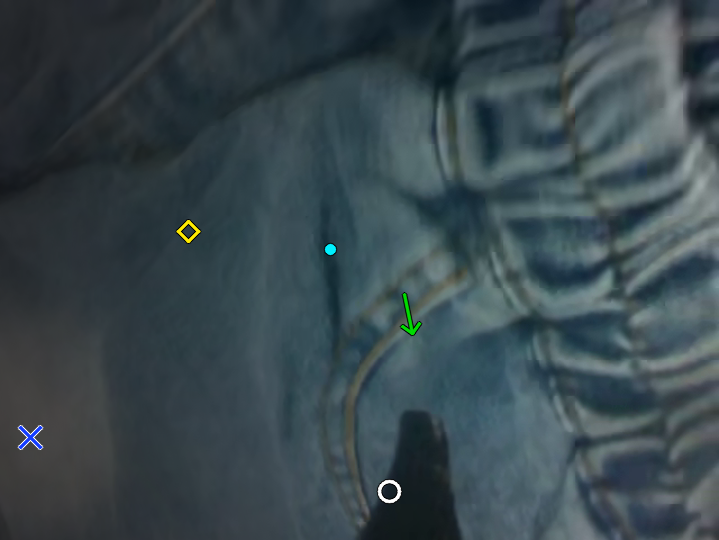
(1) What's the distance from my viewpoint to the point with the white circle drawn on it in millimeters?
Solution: The point with the white circle drawn on it appears at a camera distance of 95 millimetres.
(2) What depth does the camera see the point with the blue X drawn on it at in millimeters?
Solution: Looking through the camera, the point with the blue X drawn on it is about 316 millimetres away.
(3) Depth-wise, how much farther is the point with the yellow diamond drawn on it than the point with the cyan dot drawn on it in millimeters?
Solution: The point with the yellow diamond drawn on it is more remote from the camera than the point with the cyan dot drawn on it by 38 millimetres.
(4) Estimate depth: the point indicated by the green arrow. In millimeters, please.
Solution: The point indicated by the green arrow has a depth from the camera of 158 millimetres.
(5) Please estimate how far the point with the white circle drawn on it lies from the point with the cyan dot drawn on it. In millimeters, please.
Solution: The point with the white circle drawn on it and the point with the cyan dot drawn on it sit about 84 millimetres from each other.
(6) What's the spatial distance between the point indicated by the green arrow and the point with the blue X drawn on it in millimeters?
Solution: Going straight from the point indicated by the green arrow to the point with the blue X drawn on it covers 234 millimetres.
